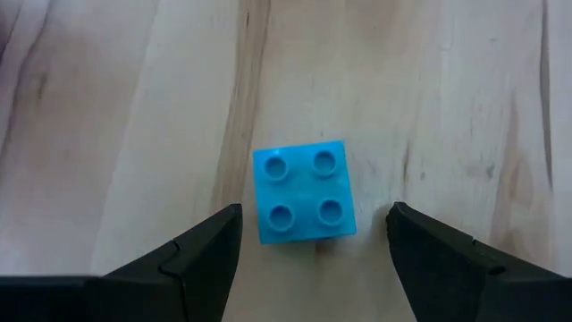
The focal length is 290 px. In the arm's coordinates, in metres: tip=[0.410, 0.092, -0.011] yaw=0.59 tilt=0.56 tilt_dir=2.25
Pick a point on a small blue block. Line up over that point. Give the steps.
Small blue block: at (304, 204)
Spot straight below the gripper: (315, 214)
Gap right in the picture ~ -0.004 m
Gap up in the picture ~ 0.003 m
Picture right, in the arm's axes = (cos(yaw), sin(yaw)) = (cos(0.59), sin(0.59)) = (0.831, 0.556)
Picture up, in the arm's axes = (-sin(yaw), cos(yaw)) = (-0.556, 0.831)
Move = gap right * picture right + gap up * picture up = -0.004 * (0.831, 0.556) + 0.003 * (-0.556, 0.831) = (-0.005, 0.000) m
New position = tip + move = (0.410, 0.092) + (-0.005, 0.000) = (0.405, 0.092) m
Length of the move = sqrt((-0.005)**2 + 0.000**2) = 0.005 m
Already lined up (within 0.02 m)? 0.005 < 0.02, so yes
